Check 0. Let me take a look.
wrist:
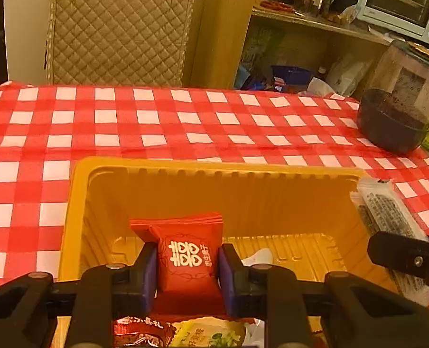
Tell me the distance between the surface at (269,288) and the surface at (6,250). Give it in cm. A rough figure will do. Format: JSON {"estimate_cm": 25}
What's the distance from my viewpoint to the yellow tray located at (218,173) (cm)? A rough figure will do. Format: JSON {"estimate_cm": 29}
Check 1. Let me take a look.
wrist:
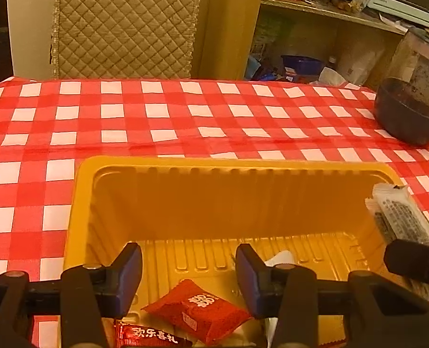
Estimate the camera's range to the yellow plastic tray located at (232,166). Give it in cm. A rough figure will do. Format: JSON {"estimate_cm": 27}
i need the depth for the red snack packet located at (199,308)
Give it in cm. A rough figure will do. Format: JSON {"estimate_cm": 21}
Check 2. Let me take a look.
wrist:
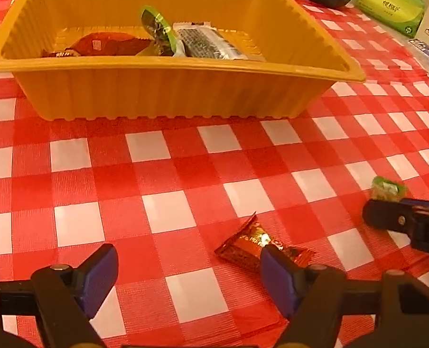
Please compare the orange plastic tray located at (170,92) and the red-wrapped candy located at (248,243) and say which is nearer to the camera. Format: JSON {"estimate": "red-wrapped candy"}
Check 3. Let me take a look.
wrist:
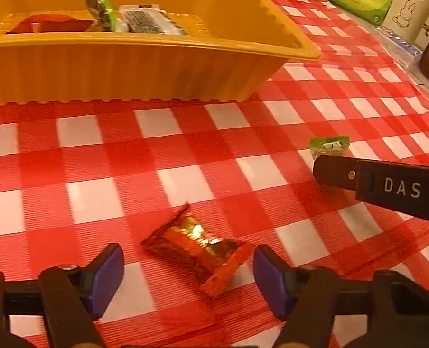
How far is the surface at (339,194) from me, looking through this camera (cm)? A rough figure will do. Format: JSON {"estimate_cm": 25}
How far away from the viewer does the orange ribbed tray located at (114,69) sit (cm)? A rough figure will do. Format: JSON {"estimate_cm": 21}
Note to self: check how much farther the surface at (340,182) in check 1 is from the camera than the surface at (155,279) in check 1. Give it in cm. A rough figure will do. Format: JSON {"estimate_cm": 4}
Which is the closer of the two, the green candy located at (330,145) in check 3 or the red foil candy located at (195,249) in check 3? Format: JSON {"estimate": "red foil candy"}
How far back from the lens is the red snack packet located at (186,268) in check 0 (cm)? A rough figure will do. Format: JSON {"estimate_cm": 14}
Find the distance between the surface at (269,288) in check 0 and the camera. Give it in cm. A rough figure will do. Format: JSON {"estimate_cm": 9}
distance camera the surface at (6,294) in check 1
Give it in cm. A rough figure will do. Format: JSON {"estimate_cm": 8}
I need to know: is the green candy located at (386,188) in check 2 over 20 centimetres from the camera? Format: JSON {"estimate": true}
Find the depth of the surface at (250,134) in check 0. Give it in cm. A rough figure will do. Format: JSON {"estimate_cm": 47}
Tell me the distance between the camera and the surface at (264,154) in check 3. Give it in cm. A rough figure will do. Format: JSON {"estimate_cm": 25}
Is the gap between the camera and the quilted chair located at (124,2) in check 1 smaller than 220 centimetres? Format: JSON {"estimate": true}
